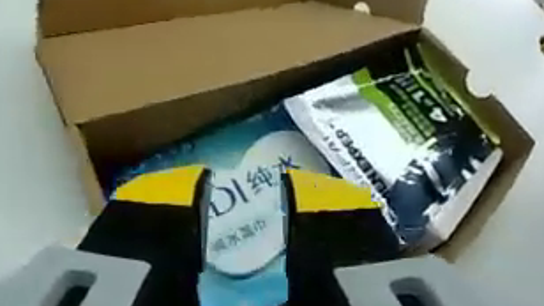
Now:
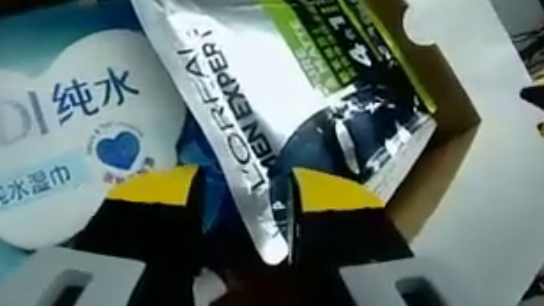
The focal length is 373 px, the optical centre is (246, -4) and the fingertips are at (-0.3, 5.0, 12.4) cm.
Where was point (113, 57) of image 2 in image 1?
[281, 149]
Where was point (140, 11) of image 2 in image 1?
[296, 119]
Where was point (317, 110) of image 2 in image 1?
[411, 159]
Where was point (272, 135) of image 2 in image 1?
[386, 179]
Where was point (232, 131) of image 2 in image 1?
[361, 180]
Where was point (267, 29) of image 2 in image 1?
[373, 112]
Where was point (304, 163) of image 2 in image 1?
[407, 192]
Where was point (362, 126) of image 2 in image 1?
[444, 163]
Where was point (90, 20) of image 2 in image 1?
[261, 128]
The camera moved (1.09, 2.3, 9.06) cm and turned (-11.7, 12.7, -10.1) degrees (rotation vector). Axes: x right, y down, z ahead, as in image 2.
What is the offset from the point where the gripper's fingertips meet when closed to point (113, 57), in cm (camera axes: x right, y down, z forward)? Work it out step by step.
In image 1: (281, 149)
Lens distortion: too large to triangulate
Depth by eye: about 13.9 cm
Right of the camera: about -5.2 cm
Down from the camera: about 2.4 cm
Offset = (right, down, depth) - fingertips = (-5.2, 2.4, 13.9) - (-0.3, 5.0, 12.4) = (-4.9, -2.6, 1.5) cm
Between the fingers? no
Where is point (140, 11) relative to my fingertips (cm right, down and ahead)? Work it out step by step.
In image 1: (296, 119)
Lens distortion: too large to triangulate
Depth by eye: about 13.5 cm
Right of the camera: about -4.0 cm
Down from the camera: about 0.6 cm
Offset = (right, down, depth) - fingertips = (-4.0, 0.6, 13.5) - (-0.3, 5.0, 12.4) = (-3.7, -4.4, 1.1) cm
Between the fingers? no
